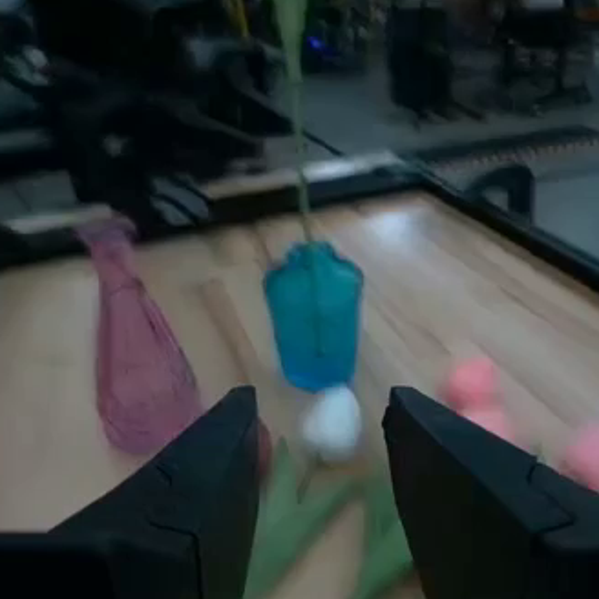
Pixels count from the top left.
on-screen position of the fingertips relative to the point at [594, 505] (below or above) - above
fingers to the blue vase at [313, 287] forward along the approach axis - 27.0 centimetres
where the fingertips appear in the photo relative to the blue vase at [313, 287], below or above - below
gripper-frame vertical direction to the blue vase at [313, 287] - down
